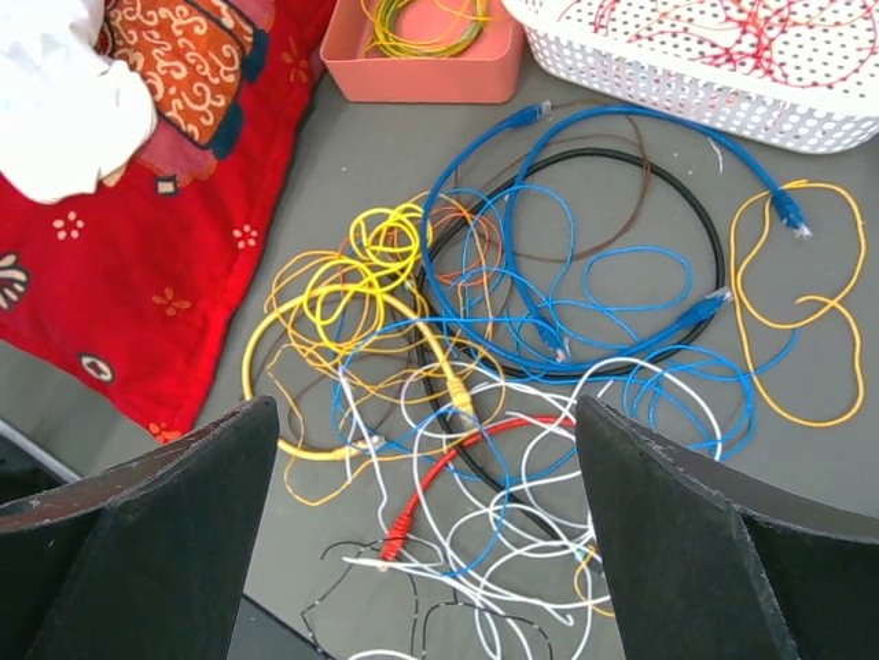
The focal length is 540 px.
> Would the centre of the photo get closer to the red cloth at (127, 278) if the red cloth at (127, 278) were nudged slightly rightward?
yes
> Is the left half of the image free of the part of the red cloth at (127, 278)?
no
